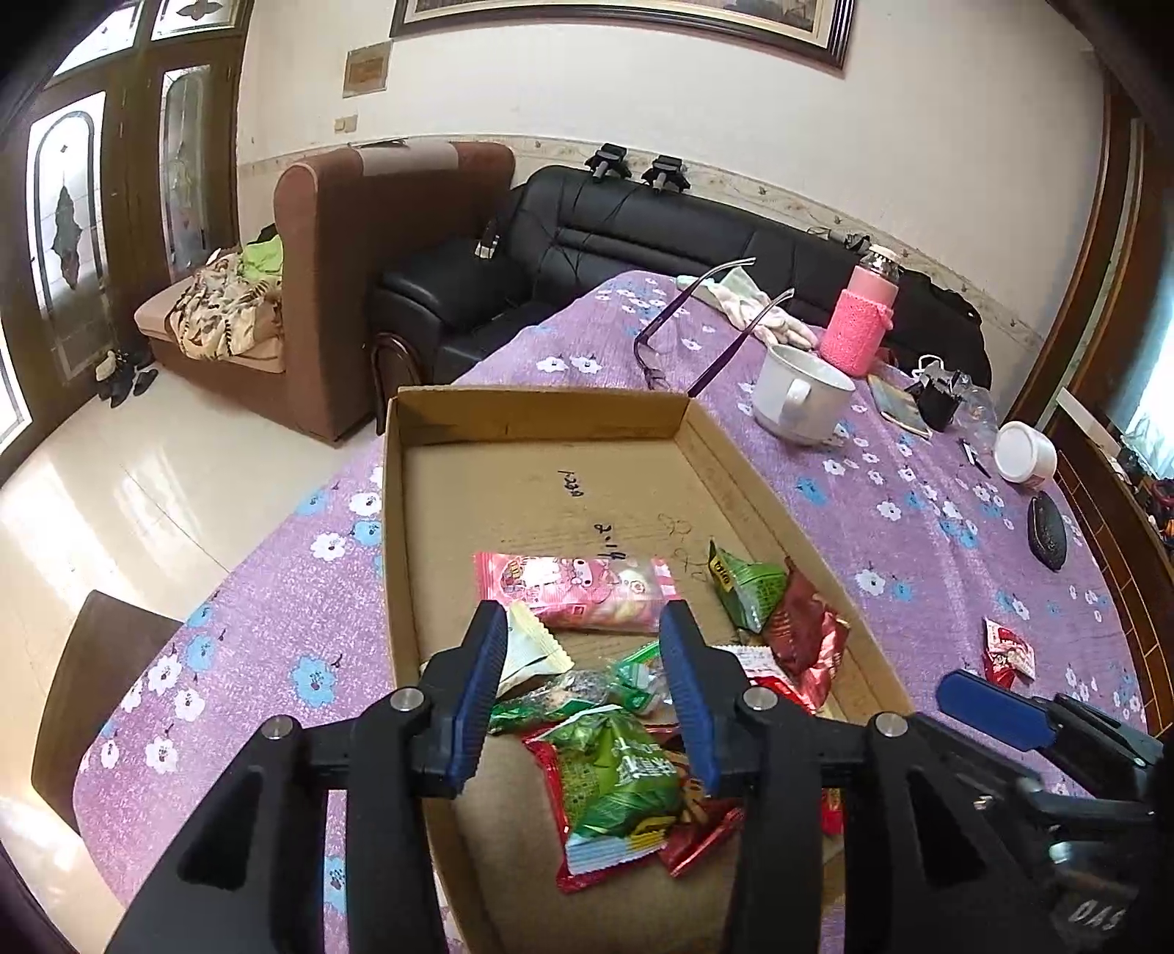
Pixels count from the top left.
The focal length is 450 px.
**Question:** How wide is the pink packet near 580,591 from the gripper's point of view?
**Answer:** 0.032 m

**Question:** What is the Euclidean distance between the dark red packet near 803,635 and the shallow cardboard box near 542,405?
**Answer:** 0.200 m

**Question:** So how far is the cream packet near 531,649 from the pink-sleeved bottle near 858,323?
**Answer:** 0.575 m

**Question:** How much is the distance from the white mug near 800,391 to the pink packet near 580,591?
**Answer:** 0.229 m

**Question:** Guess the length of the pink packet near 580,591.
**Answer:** 0.095 m

